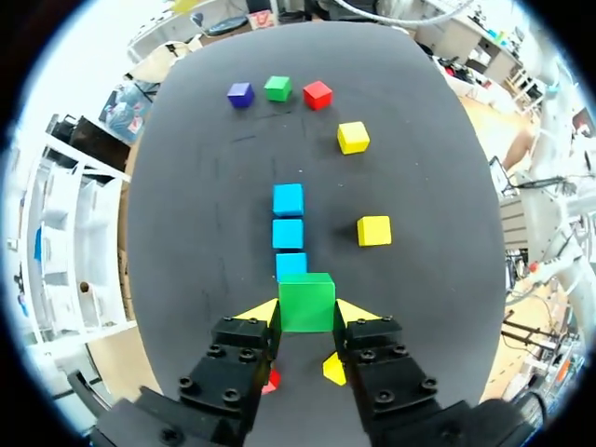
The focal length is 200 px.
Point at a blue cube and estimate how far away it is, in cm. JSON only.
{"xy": [289, 196], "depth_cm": 20.7}
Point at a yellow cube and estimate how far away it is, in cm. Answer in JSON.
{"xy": [373, 227], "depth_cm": 19.8}
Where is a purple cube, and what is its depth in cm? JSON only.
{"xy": [240, 95], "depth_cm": 23.4}
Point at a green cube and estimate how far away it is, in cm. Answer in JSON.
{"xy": [307, 293], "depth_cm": 10.0}
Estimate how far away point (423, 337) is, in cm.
20.4
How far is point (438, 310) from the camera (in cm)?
20.8
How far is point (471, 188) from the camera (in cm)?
22.8
